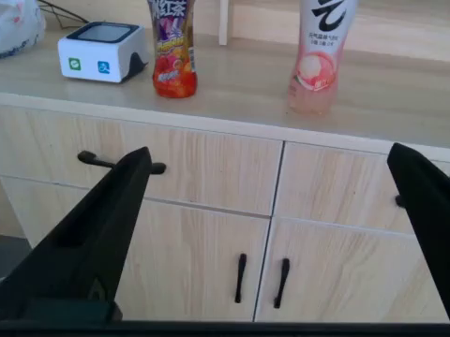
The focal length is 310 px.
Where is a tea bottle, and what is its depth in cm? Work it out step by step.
Location: (172, 49)
Edges: (154, 49), (192, 48)
Size in the image = √((192 − 154)² + (49 − 48)²) = 38 px
Actual size ≈ 5.0 cm
Depth = focal length × actual size ÷ size in the image = 310 × 5.0 ÷ 38 = 40.8 cm
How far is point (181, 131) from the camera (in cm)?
39.7
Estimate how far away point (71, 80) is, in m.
0.46
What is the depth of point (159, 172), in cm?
42.2
